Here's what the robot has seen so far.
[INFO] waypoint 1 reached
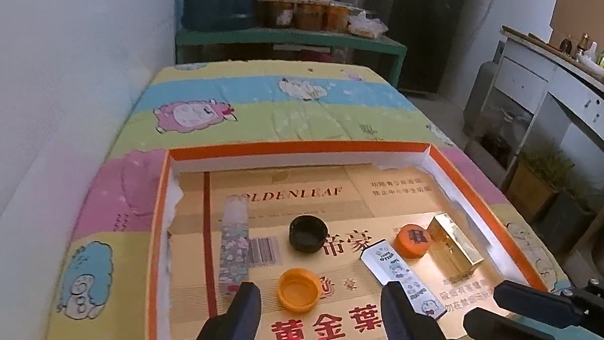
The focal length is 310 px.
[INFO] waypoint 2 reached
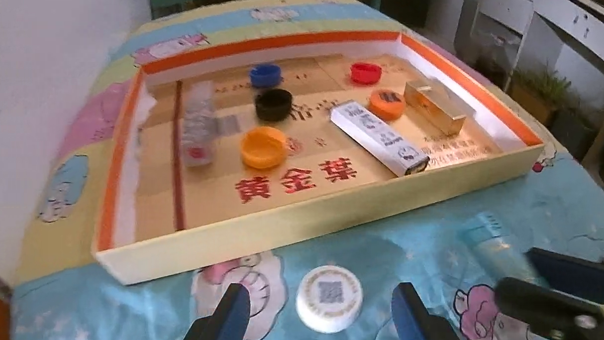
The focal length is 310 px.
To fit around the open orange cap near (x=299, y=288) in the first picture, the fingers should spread 3.0 cm.
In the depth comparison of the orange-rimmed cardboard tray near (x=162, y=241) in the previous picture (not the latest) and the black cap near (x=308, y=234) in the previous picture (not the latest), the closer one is the orange-rimmed cardboard tray.
